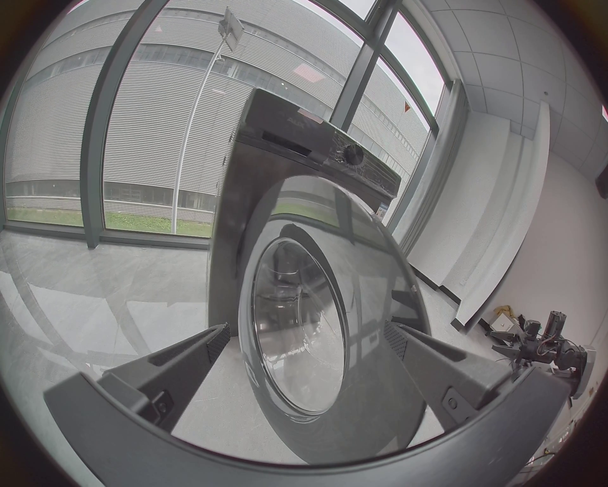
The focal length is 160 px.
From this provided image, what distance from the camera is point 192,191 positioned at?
2.933 feet

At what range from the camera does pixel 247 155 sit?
305mm

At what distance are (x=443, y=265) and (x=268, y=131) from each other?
2.719 meters

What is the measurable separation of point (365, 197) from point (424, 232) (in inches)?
91.86

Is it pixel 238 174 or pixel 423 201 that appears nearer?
pixel 238 174

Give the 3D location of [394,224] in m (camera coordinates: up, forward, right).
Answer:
(0.242, 2.072, 1.238)

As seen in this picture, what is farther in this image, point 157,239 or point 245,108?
point 157,239

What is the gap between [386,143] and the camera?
132.3 cm

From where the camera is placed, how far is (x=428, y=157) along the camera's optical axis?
1.617m

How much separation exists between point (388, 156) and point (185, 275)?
1943 mm

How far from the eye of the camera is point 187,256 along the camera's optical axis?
0.920 m

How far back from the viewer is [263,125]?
279mm

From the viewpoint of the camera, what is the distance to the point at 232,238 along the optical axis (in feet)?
1.280

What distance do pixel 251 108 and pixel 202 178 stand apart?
33.03 inches

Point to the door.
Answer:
(297, 331)

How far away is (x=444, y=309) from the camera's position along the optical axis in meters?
1.565

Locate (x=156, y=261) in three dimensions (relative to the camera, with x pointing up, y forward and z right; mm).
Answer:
(-112, 767, -872)

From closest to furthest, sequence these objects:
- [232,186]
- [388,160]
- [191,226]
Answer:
1. [232,186]
2. [191,226]
3. [388,160]
